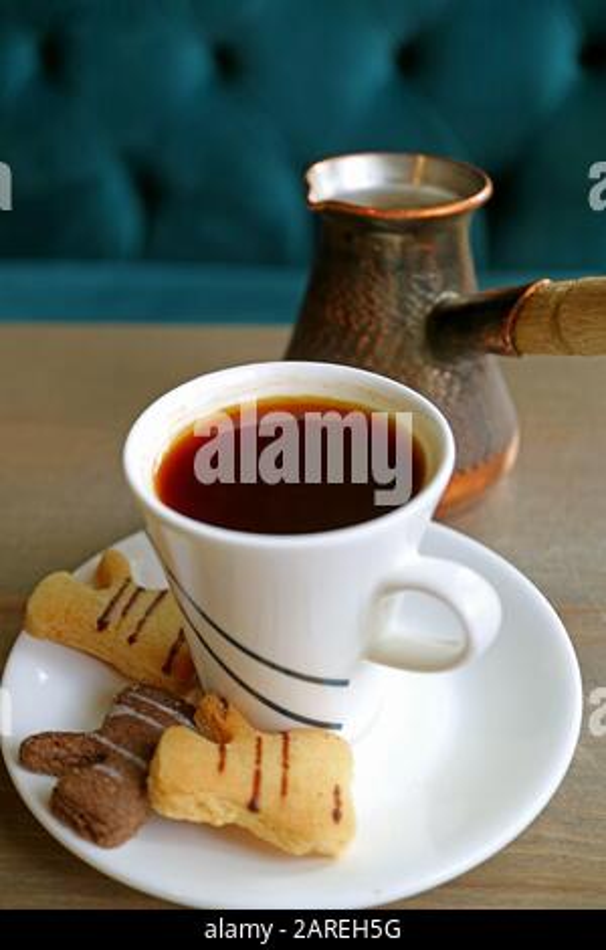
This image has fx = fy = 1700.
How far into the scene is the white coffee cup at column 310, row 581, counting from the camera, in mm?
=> 400 millimetres
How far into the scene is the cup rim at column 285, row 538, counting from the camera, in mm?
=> 393 millimetres
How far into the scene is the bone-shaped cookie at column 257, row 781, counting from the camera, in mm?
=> 404 millimetres
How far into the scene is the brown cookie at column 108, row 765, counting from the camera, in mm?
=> 415 millimetres
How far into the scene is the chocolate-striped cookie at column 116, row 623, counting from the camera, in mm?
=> 459 millimetres
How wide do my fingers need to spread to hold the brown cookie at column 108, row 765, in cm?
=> 3.2 centimetres
